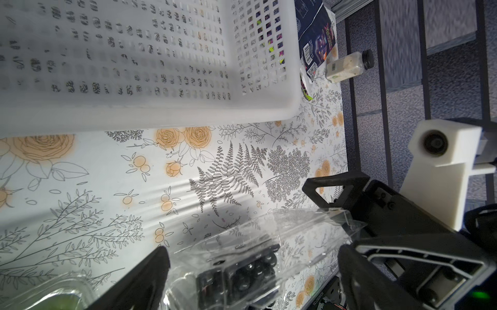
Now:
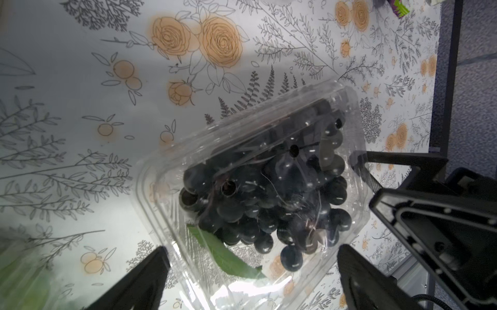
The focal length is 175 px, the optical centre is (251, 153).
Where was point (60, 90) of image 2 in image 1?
[102, 180]
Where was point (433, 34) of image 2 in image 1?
[338, 99]
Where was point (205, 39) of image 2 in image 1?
[188, 133]
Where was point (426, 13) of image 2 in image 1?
[330, 88]
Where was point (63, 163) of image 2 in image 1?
[101, 226]
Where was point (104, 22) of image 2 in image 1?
[129, 136]
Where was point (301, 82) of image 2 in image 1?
[250, 147]
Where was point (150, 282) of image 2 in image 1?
on the gripper
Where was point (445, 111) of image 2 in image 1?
[356, 146]
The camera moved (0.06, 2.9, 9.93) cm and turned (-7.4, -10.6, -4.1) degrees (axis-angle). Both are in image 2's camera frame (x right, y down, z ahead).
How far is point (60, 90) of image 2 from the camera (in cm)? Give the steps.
Match in image 1: (102, 180)
Lens distortion: small
Corrected for the turn = (102, 180) rotated by (7.4, 10.6, 4.1) degrees = (151, 147)
Parallax in x = 151 - 60 = 91 px
Pixels from centre = 151 - 251 = -100 px
Depth = (focal length * move right - pixels from centre * move ahead) / parallax = (175 * 0.06 - (-100) * 9.93) / 91 = (10.5 - (-993)) / 91 = 1003.5 / 91 = 11.0 cm
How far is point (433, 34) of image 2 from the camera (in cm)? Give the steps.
Match in image 1: (338, 99)
Lens distortion: small, but non-square pixels can throw off triangulation
Estimated depth ≈ 35.3 cm
